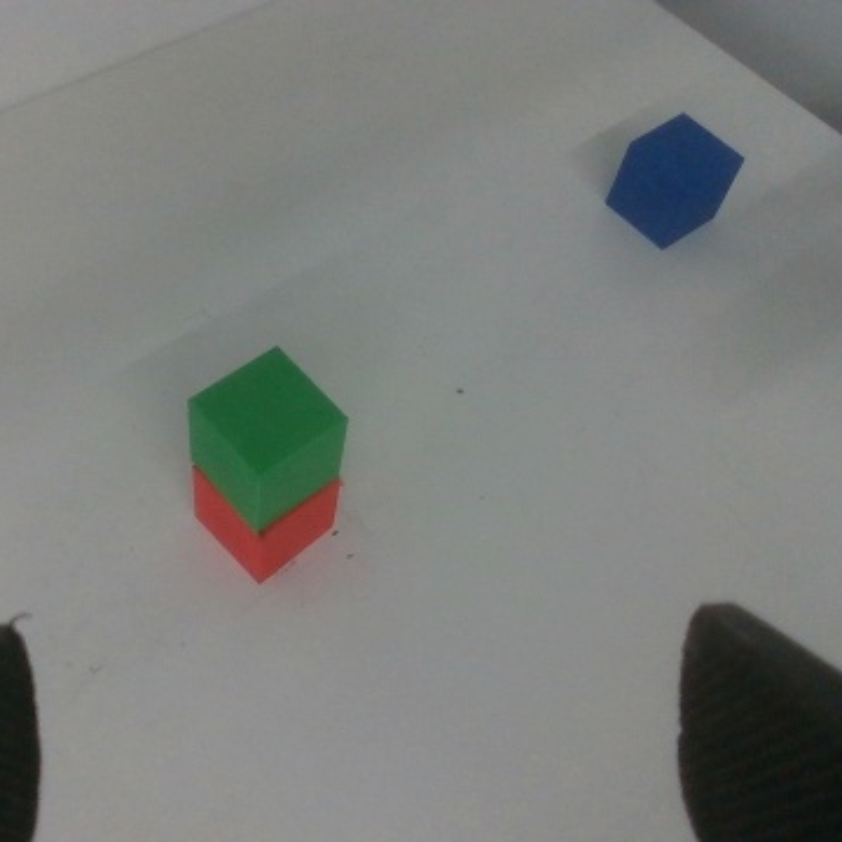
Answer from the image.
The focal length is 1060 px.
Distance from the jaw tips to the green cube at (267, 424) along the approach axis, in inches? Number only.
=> 12.4
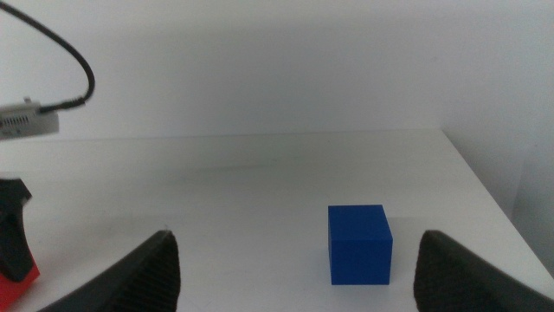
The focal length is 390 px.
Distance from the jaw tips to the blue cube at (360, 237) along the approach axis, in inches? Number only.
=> 7.0
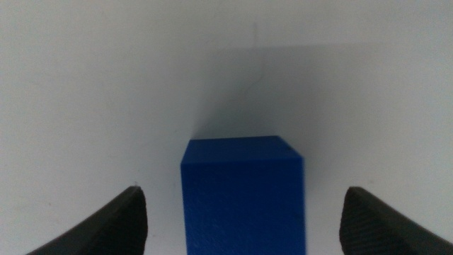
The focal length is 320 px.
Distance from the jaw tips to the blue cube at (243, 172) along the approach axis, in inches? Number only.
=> 0.5
